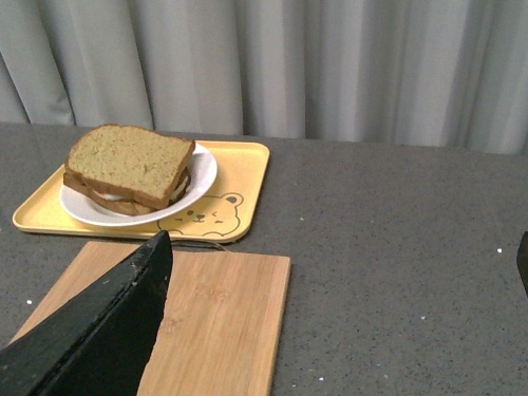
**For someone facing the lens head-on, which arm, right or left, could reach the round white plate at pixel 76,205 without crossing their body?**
right

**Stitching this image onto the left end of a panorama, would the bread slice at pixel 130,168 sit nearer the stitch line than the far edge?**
no

